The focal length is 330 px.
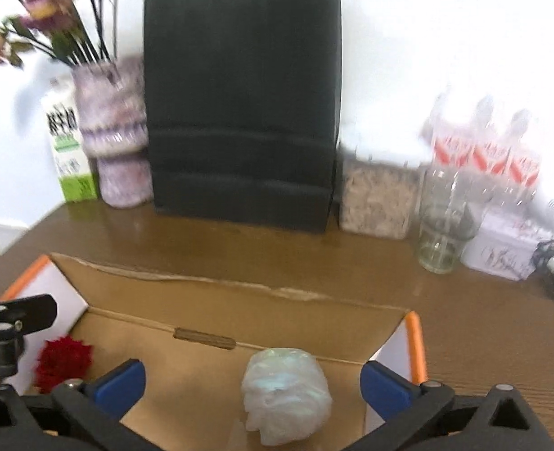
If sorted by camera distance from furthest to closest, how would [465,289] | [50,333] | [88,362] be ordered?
[465,289] → [50,333] → [88,362]

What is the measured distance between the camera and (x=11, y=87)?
557 mm

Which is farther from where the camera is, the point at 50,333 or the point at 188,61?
the point at 188,61

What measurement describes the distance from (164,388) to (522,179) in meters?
0.52

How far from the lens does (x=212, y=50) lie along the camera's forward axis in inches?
14.45

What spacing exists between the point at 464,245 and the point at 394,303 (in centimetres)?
13.8

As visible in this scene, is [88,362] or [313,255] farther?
[313,255]

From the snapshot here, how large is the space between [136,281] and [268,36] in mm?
298

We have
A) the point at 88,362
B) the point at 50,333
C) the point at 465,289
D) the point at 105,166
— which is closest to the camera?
the point at 88,362

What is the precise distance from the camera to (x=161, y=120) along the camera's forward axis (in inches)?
16.74

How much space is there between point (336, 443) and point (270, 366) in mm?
81

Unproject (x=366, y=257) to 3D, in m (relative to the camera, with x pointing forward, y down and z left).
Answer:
(0.404, 0.038, -0.111)

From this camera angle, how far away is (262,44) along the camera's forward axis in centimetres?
34.9

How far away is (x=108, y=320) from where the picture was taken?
0.952 ft

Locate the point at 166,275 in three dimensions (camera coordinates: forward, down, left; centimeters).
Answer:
(25.2, 3.8, 8.7)

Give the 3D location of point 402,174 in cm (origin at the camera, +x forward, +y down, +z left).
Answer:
(38.9, -6.6, -15.2)

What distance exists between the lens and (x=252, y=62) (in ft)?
1.19

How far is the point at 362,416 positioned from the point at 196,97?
1.295ft

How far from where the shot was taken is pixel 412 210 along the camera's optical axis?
41.2 cm

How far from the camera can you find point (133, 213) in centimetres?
49.4

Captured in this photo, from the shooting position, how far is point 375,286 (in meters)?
0.36

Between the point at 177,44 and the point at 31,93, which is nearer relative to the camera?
the point at 177,44

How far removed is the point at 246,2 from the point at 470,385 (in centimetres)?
45.8
